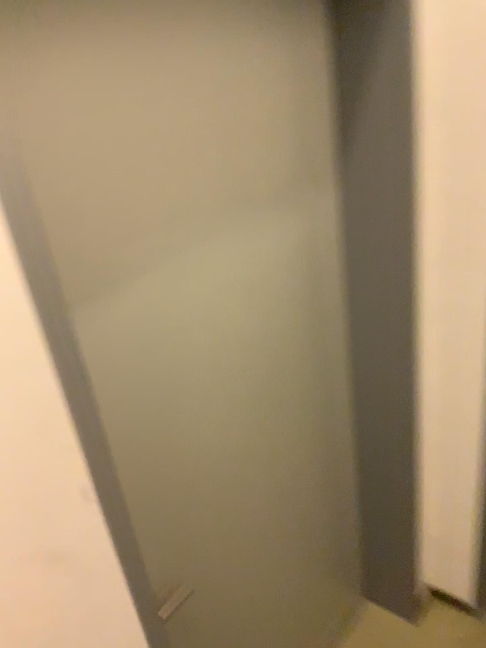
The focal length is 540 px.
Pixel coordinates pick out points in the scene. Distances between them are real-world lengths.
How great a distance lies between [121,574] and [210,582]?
0.60m

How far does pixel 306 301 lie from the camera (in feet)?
4.07

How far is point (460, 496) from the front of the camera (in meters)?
1.70

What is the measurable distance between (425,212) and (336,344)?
1.39 ft

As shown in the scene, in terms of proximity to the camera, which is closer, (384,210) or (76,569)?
(76,569)

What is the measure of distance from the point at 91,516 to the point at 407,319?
3.67ft

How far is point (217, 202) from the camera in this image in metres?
1.04

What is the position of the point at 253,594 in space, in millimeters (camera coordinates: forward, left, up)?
(1394, -29, -712)

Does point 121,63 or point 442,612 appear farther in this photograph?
point 442,612

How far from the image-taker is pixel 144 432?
1021 millimetres

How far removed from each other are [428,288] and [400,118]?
17.8 inches

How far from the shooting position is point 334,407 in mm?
1643

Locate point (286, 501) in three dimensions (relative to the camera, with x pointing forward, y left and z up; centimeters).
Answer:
(136, -11, -46)

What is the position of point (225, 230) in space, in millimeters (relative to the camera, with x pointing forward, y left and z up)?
(1057, 32, 168)

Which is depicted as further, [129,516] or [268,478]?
[268,478]

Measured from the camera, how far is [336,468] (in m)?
1.77

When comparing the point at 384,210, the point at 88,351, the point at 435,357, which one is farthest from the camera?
the point at 435,357

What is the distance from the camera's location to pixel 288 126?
1115 mm

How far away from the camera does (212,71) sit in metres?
1.00

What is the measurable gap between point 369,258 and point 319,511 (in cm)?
73

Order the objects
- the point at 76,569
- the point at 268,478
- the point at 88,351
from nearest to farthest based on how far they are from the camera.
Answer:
the point at 76,569 → the point at 88,351 → the point at 268,478

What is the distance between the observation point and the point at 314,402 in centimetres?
135

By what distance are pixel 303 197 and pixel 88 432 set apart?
743 millimetres
